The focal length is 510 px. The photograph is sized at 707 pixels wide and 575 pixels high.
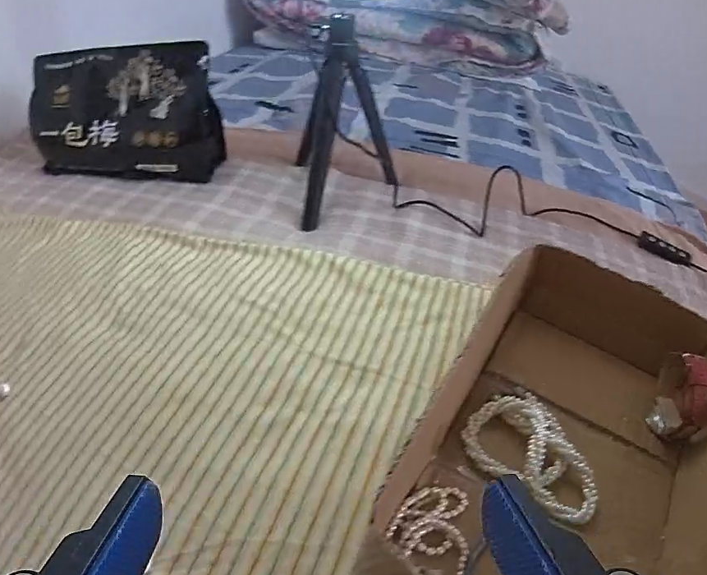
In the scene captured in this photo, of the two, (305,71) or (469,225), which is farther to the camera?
(305,71)

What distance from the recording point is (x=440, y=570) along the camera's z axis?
0.213m

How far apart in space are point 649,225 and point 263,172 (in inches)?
18.50

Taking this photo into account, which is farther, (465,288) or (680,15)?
(680,15)

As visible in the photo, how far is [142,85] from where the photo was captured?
1.544 ft

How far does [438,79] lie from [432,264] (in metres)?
0.728

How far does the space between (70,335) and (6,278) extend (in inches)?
4.47

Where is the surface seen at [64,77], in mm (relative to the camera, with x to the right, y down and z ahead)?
(-320, -249, 473)

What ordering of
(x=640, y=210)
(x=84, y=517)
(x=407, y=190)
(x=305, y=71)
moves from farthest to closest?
(x=305, y=71) → (x=640, y=210) → (x=407, y=190) → (x=84, y=517)

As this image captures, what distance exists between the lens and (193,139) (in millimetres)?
488

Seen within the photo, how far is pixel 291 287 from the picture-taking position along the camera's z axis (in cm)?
37.9

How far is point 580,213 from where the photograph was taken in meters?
0.532

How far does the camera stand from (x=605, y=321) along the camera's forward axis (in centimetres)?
34.0

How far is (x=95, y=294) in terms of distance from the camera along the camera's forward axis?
356 millimetres

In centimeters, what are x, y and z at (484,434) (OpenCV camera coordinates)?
(7.8, 8.5, 28.1)

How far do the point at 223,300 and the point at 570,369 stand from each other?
25.3 centimetres

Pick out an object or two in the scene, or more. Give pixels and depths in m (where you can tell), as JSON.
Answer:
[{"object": "black printed bag", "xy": [126, 117], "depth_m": 0.485}, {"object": "white pearl necklace", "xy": [538, 448]}, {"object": "smaller bead strand", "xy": [427, 524]}, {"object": "black tripod", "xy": [332, 128], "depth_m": 0.445}, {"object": "red bracelet", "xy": [694, 393]}, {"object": "cardboard box", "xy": [561, 375], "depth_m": 0.323}]

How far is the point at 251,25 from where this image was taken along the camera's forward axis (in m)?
1.232
